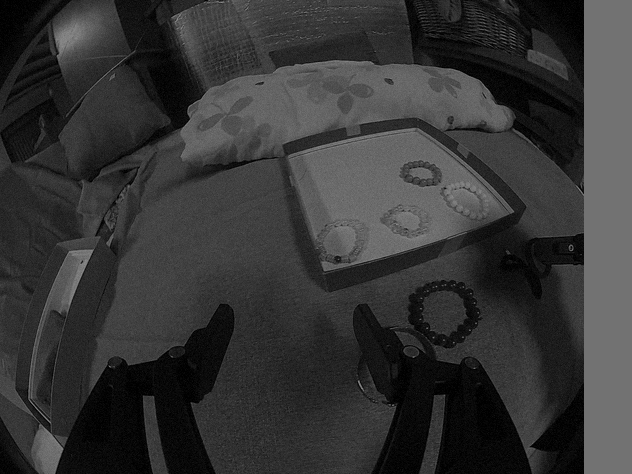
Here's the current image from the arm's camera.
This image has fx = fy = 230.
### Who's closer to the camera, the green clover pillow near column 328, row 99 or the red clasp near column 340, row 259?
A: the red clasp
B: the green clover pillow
A: the red clasp

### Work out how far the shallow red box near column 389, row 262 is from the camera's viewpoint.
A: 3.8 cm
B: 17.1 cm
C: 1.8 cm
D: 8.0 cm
B: 17.1 cm

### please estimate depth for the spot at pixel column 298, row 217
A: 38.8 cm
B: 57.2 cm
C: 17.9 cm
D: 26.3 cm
D: 26.3 cm

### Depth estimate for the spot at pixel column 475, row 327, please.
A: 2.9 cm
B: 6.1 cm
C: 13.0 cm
C: 13.0 cm

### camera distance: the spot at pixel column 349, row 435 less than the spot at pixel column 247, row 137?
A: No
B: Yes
B: Yes

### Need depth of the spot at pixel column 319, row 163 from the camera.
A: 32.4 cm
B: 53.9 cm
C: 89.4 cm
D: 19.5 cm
A: 32.4 cm

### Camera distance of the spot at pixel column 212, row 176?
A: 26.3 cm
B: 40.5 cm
B: 40.5 cm

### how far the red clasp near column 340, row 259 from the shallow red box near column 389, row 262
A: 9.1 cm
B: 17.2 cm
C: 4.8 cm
C: 4.8 cm

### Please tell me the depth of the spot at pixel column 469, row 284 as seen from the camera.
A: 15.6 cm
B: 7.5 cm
A: 15.6 cm

